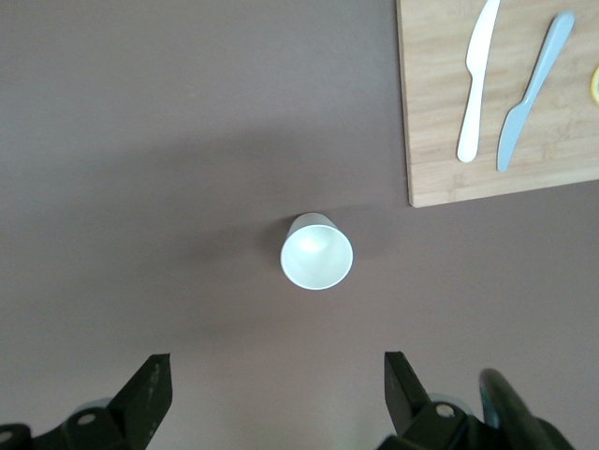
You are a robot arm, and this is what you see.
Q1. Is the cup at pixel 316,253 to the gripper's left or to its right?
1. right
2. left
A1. 1. right

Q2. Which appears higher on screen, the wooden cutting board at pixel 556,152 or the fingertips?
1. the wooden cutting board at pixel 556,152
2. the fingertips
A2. 1. the wooden cutting board at pixel 556,152

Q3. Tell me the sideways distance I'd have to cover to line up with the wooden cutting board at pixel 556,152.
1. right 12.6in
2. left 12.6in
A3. 1. right 12.6in

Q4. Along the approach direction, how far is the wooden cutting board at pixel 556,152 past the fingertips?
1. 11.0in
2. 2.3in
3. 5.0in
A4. 1. 11.0in

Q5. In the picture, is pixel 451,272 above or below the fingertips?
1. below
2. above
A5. 2. above

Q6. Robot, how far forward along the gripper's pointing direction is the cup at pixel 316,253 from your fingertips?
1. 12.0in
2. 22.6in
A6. 1. 12.0in

